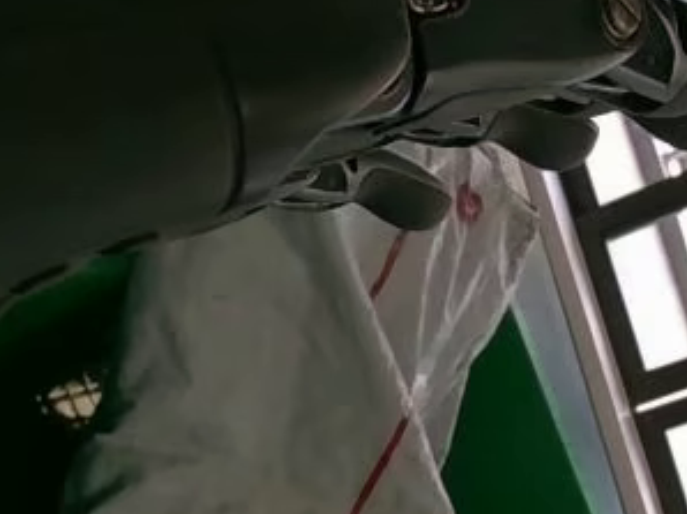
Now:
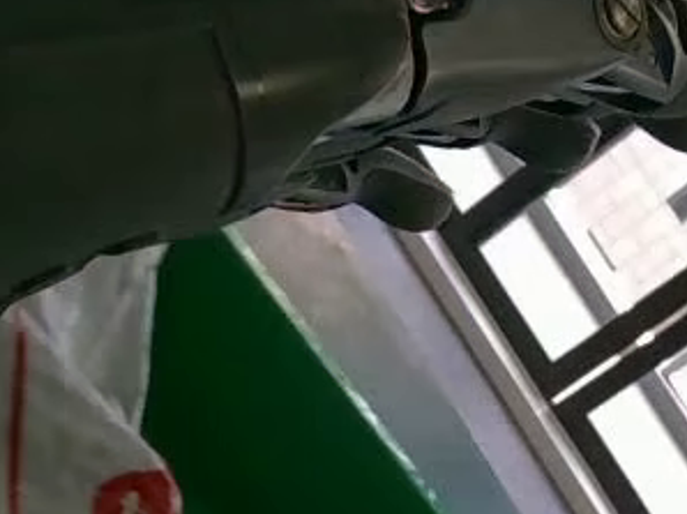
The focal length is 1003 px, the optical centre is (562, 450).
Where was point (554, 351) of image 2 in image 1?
[649, 361]
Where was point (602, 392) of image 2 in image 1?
[684, 415]
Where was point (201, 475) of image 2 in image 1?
hidden
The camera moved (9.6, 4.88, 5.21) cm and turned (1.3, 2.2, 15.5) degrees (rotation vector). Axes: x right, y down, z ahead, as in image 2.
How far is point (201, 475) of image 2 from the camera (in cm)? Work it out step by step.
In image 1: hidden, so can't triangulate
Estimated depth ≈ 52.3 cm
